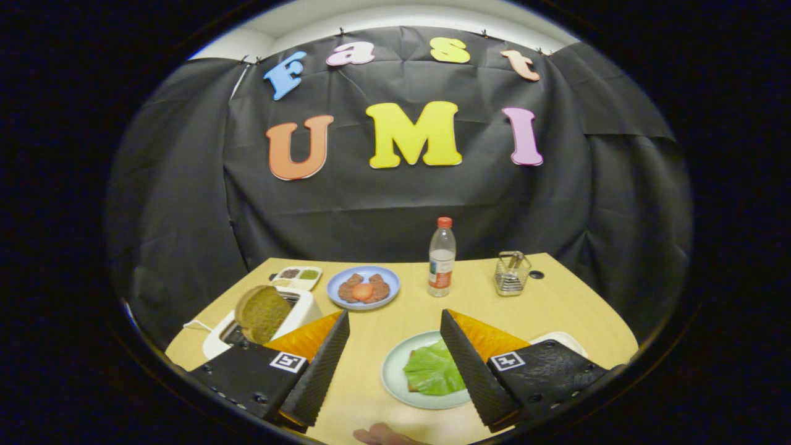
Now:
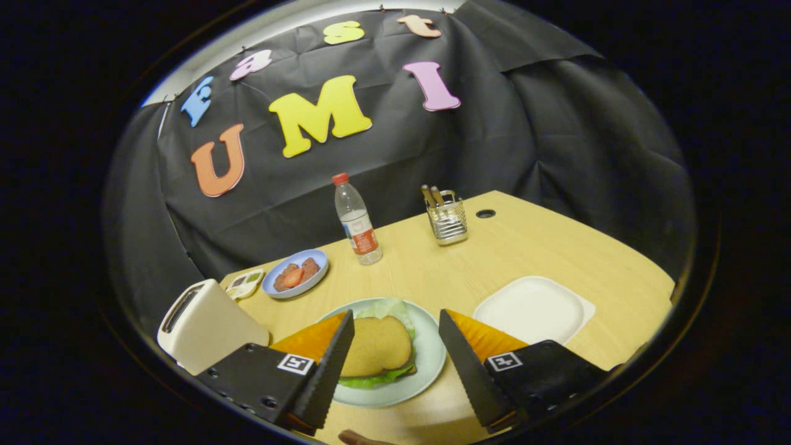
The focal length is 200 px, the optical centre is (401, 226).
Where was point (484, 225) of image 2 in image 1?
[534, 284]
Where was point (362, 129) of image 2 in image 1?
[451, 163]
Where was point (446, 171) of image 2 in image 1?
[509, 223]
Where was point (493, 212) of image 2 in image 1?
[542, 275]
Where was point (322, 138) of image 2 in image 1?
[412, 160]
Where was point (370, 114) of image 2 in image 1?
[462, 151]
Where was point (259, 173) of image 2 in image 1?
[338, 173]
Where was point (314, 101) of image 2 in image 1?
[413, 120]
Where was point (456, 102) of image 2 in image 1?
[539, 160]
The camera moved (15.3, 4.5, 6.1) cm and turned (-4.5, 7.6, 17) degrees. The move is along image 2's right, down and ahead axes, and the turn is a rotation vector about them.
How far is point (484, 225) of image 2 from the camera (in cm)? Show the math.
In image 1: (534, 284)
Lens distortion: too large to triangulate
Depth by eye ≈ 49.1 cm
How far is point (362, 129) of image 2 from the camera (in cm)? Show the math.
In image 1: (451, 163)
Lens distortion: too large to triangulate
Depth by eye ≈ 63.8 cm
